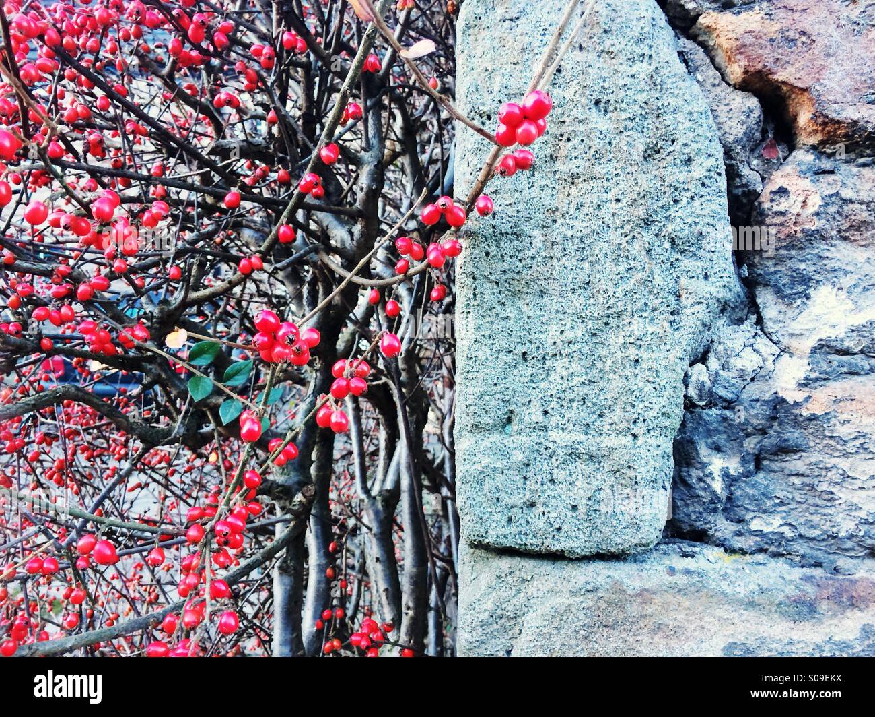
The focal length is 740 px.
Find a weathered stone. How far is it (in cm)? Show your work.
Position in the image: (729, 129)
Edge pixels: (694, 43), (749, 218)
Apparent size = √((749 − 694)² + (218 − 43)²) = 183 px
Real size ≈ 6.3 cm
Distance from the camera = focal length × real size / apparent size = 740 × 6.3 / 183 = 25.5 cm
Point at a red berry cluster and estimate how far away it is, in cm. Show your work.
Position in the image: (283, 339)
Edge pixels: (256, 327), (314, 347)
Apparent size = √((314 − 256)² + (347 − 327)²) = 61 px
Real size ≈ 2.0 cm
Distance from the camera = focal length × real size / apparent size = 740 × 2.0 / 61 = 24.3 cm
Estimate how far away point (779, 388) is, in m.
0.248
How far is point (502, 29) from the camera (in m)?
0.252
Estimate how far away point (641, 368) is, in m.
0.240
